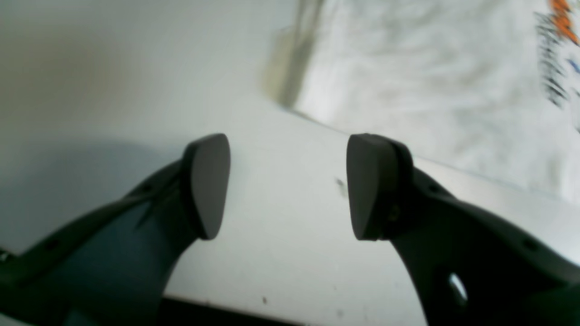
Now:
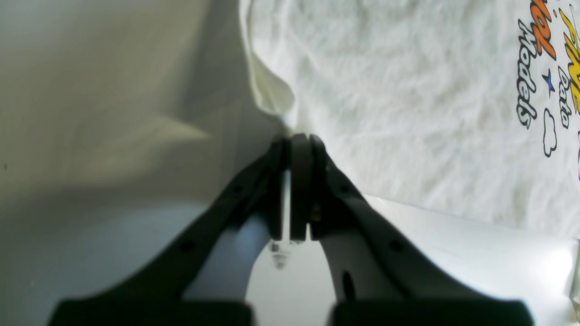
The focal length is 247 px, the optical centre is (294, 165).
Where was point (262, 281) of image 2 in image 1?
[329, 207]
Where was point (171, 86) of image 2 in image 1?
[278, 94]
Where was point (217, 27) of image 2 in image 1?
[300, 59]
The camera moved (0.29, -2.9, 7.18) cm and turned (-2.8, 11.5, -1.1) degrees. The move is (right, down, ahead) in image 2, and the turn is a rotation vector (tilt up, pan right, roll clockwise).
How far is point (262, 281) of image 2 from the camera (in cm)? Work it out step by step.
Same point in image 1: (329, 207)
Lens distortion: small
Corrected for the turn = (329, 207) rotated by (2.8, -11.5, 1.1) degrees = (278, 195)
Parallax in y = 195 - 281 = -86 px
Pixels from centre = 195 - 165 = 30 px
Depth = (focal length * move down - pixels from centre * move ahead) / parallax = (247 * (-2.9) - 30 * 7.18) / (-86) = (-716.3 - 215.4) / (-86) = -931.7 / (-86) = 10.8 cm
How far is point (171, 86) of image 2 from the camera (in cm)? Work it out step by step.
Same point in image 1: (278, 94)
Lens distortion: small
Corrected for the turn = (278, 94) rotated by (2.8, -11.5, 1.1) degrees = (228, 77)
Parallax in x = 228 - 171 = 57 px
Pixels from centre = 228 - 294 = -66 px
Depth = (focal length * move right - pixels from centre * move ahead) / parallax = (247 * 0.29 - (-66) * 7.18) / 57 = (71.63 - (-473.88)) / 57 = 545.51 / 57 = 9.6 cm
